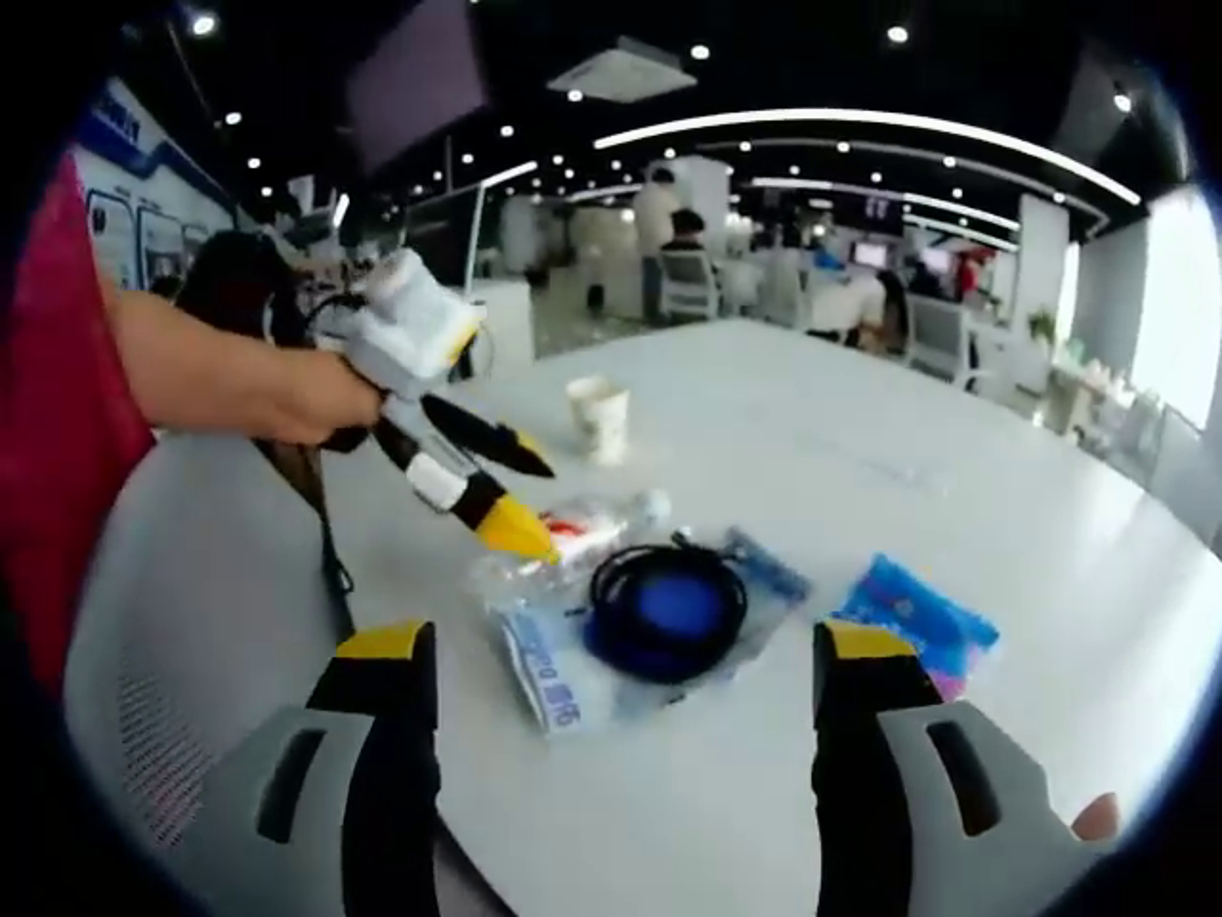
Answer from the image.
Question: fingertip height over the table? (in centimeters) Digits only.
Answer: 13.6

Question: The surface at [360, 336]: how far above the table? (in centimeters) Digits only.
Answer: 20.9

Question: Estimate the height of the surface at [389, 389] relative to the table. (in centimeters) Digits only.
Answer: 17.6

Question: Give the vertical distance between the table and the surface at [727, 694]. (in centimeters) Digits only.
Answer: 0.0

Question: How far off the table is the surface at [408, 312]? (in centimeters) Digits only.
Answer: 21.8

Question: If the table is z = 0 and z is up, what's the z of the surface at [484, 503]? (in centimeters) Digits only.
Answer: 11.4

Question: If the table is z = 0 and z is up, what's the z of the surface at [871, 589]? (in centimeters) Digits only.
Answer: 2.6

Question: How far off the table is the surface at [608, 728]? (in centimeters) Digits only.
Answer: 0.0

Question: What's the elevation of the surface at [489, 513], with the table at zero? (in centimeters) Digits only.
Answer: 10.9

